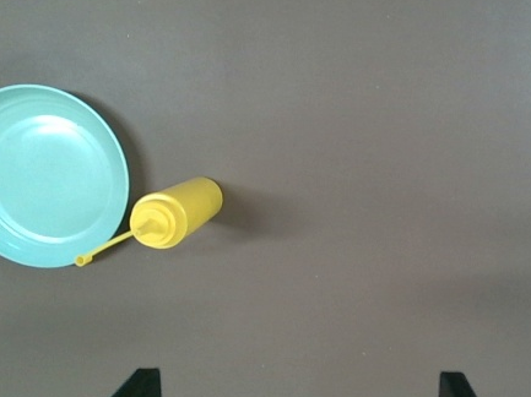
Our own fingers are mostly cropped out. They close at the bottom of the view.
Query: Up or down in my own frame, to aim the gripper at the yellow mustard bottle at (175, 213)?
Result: Up.
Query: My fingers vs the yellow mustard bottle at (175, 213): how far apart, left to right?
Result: 11.7 centimeters to the left.
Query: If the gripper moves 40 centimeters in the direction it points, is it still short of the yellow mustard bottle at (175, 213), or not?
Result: Nope.
